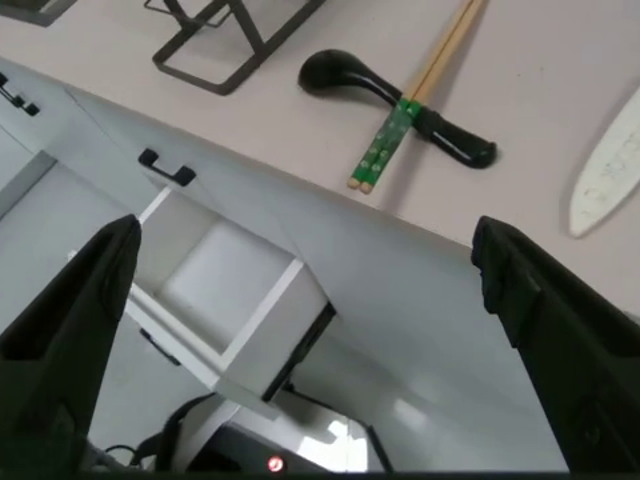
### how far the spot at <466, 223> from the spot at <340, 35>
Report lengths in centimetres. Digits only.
21.3

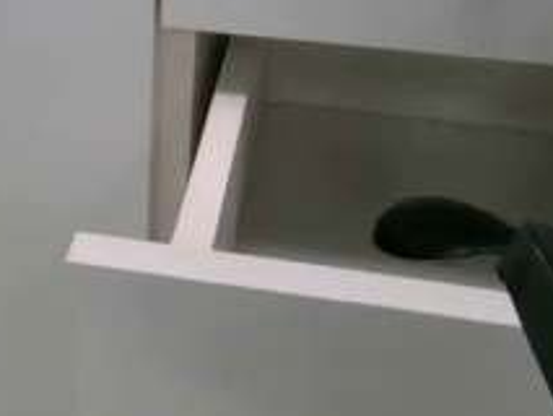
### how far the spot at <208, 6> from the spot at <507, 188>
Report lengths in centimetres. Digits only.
32.2

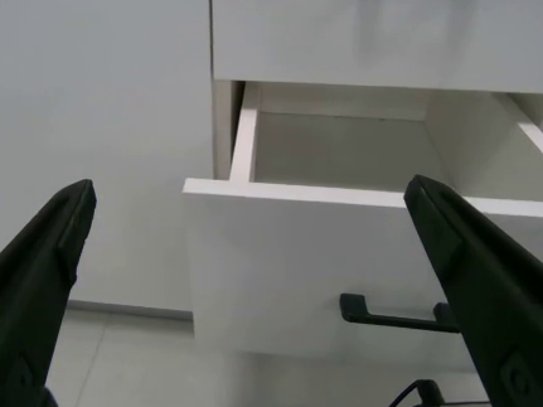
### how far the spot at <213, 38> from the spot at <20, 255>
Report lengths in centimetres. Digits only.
37.7

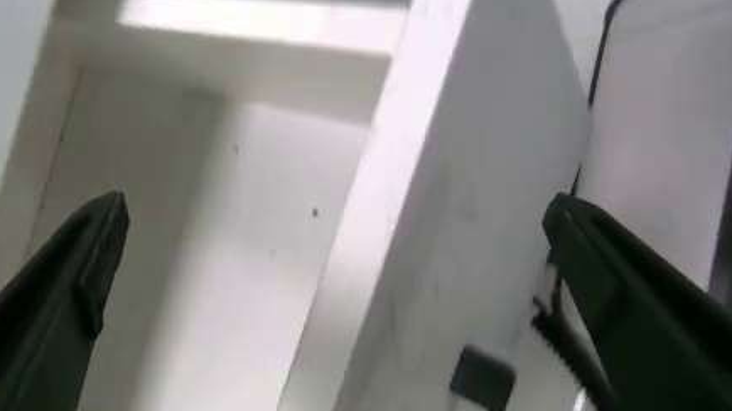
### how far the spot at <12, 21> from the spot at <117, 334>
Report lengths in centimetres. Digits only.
29.6

